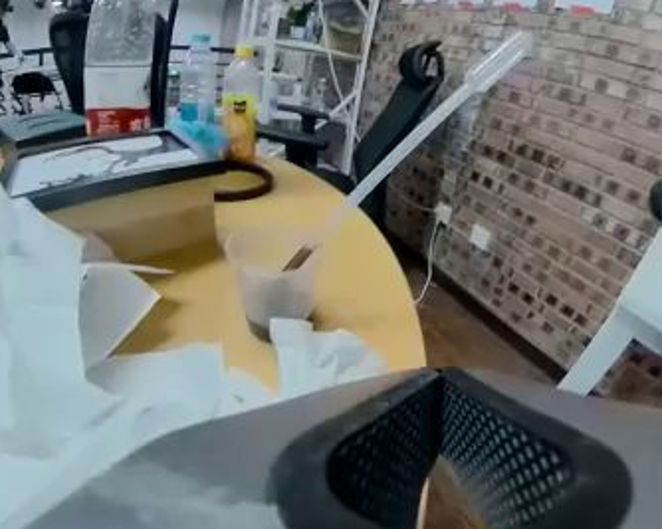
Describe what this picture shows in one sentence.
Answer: A gripper's view of a cluttered table in a room, with crumpled white paper, a cup with a dropper in it, a framed item and some bottles, and a brick wall behind.
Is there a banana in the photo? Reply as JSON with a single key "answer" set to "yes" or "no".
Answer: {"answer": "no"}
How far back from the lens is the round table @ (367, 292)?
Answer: Around 30cm.
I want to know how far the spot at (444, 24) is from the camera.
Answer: Around 106cm.
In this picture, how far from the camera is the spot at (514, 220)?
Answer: Around 101cm.
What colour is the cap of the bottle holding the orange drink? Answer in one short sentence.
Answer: The cap is yellow.
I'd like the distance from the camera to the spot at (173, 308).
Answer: Around 26cm.
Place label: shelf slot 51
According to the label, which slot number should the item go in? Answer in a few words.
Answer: Slot 51
